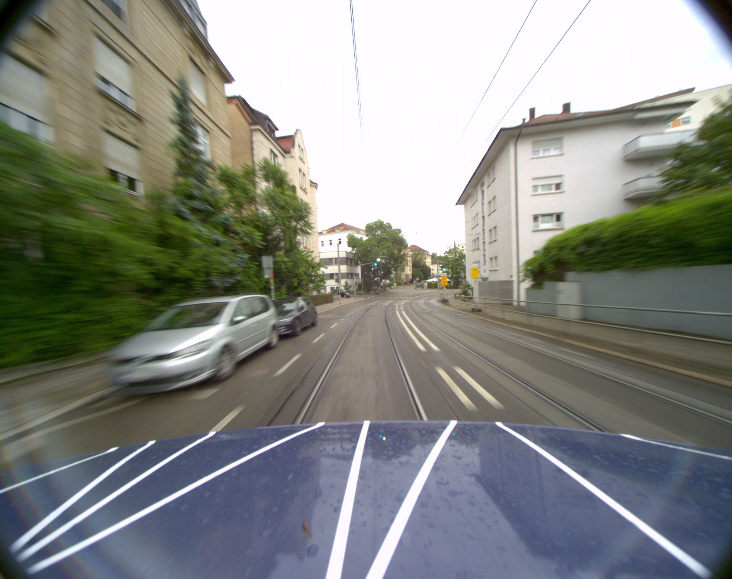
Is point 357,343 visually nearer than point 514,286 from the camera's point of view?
Yes

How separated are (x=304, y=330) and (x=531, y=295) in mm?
11310

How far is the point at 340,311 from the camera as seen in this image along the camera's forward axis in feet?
67.0

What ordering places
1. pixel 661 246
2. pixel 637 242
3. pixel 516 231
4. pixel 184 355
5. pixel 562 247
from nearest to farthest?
1. pixel 184 355
2. pixel 661 246
3. pixel 637 242
4. pixel 562 247
5. pixel 516 231

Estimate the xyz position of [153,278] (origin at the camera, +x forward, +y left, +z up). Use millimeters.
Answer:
(8646, 7199, 483)

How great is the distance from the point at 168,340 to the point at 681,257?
11.9 metres

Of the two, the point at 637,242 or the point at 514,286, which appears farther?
the point at 514,286

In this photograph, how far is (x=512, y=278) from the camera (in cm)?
2060

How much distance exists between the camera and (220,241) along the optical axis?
39.6 feet

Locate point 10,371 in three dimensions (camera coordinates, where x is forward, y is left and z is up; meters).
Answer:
(5.46, 7.59, -1.68)

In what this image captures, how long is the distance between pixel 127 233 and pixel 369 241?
1920 inches

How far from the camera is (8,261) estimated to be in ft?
17.2

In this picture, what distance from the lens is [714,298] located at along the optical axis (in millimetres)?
5885

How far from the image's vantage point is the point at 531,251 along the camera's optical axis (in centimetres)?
2015

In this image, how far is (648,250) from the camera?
7.27 metres

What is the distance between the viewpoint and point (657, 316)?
7.07 m

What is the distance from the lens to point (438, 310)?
766 inches

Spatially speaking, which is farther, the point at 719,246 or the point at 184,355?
the point at 719,246

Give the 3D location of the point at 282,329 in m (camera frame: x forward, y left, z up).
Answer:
(8.69, 2.88, -1.24)

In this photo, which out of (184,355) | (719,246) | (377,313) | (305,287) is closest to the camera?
(184,355)

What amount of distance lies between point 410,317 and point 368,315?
2.99 m

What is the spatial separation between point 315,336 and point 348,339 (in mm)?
1750

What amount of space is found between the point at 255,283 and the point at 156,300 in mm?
7957
